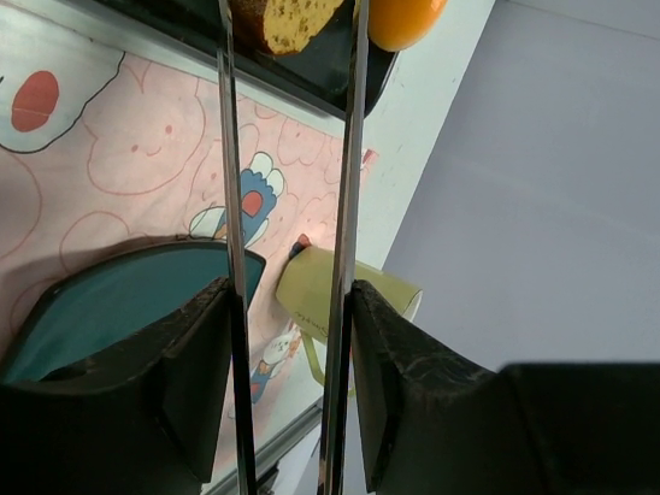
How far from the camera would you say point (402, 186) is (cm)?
approx. 64.8 cm
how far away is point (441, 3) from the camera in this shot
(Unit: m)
approx. 0.316 m
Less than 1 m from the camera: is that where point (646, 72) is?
yes
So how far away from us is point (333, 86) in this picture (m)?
approx. 0.347 m
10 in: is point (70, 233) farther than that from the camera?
no
